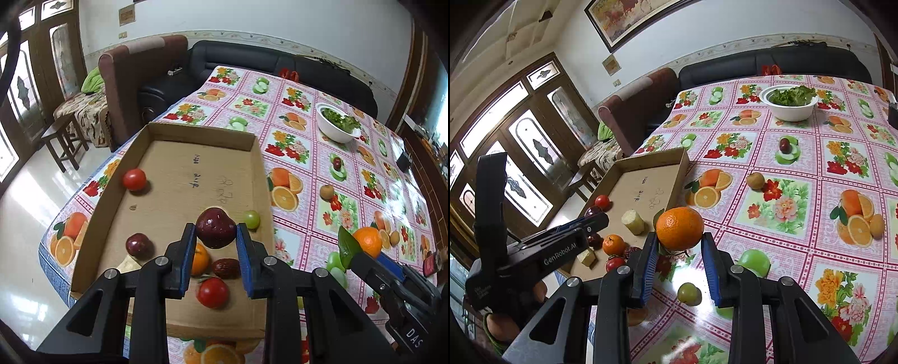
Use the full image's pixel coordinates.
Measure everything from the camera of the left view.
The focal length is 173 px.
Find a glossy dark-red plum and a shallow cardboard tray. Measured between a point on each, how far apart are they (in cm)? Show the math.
Glossy dark-red plum: at (215, 227), depth ≈ 11.1 cm
Shallow cardboard tray: at (179, 134), depth ≈ 30.8 cm
Offset in the image plane ≈ 13.8 cm
Depth offset = 30.8 − 11.1 = 19.7 cm
Total distance = √(offset in the image plane² + depth offset²) = √(13.8² + 19.7²) = 24.1 cm
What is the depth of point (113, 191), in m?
0.211
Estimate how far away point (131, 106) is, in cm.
120.2
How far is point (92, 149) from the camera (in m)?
1.496
